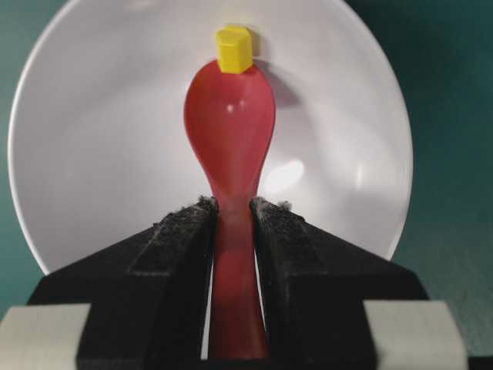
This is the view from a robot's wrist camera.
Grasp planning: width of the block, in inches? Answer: 0.5 inches
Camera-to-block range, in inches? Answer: 7.4 inches
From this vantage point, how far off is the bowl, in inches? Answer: 8.8 inches
